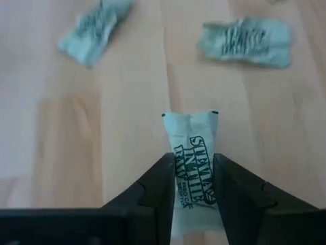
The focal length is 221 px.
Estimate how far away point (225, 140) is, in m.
0.12
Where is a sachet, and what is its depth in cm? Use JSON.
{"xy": [194, 167], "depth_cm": 10.7}
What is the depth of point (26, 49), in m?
0.15
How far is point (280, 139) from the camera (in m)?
0.12
